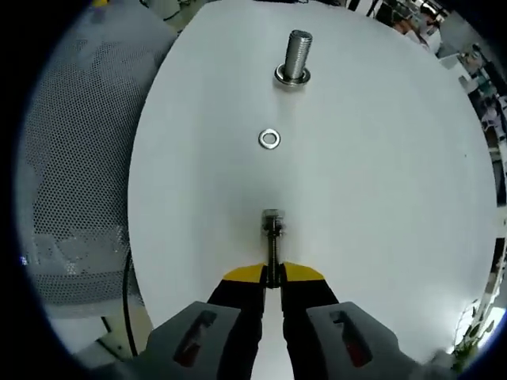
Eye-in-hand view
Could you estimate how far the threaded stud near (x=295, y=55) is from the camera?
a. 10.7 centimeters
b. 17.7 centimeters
a
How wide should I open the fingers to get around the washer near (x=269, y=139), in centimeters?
1.9 centimeters
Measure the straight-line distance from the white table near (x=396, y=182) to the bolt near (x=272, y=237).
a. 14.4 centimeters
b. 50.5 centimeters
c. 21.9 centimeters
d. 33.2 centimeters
a
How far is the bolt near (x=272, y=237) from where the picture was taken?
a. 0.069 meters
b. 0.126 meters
b
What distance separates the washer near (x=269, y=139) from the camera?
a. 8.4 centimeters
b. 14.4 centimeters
b
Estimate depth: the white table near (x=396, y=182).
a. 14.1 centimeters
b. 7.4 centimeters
a
